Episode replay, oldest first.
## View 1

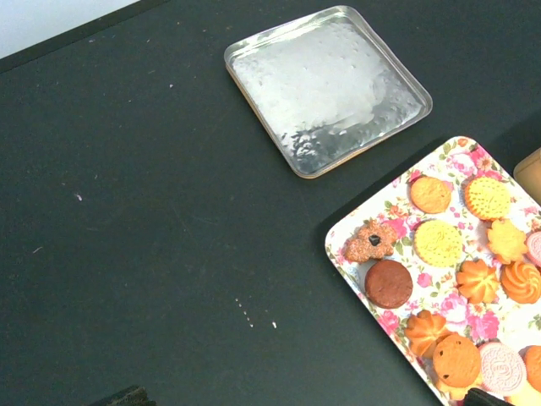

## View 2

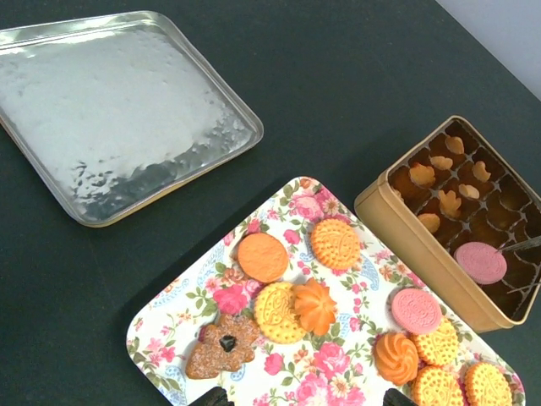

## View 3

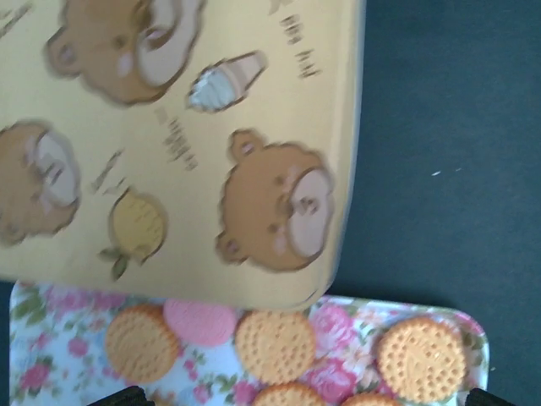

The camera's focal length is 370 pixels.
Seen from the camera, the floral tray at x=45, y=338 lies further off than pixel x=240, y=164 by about 9.7cm.
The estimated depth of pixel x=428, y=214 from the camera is 20.6cm.
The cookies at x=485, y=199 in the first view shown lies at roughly 35.9cm from the camera.
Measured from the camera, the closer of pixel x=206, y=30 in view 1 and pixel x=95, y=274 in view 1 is pixel x=95, y=274 in view 1.
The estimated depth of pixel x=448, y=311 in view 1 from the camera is 33.1cm.
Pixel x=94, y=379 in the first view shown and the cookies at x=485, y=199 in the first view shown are 40.1cm apart.
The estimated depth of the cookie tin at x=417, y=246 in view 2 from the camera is 32.1cm.
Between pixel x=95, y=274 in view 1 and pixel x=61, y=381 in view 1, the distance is 9.0cm.
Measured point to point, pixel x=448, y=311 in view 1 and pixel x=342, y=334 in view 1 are 10.4cm apart.
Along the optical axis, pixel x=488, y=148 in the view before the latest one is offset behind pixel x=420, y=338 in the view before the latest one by 9.6cm.
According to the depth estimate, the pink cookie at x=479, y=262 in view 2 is 33.0cm from the camera.
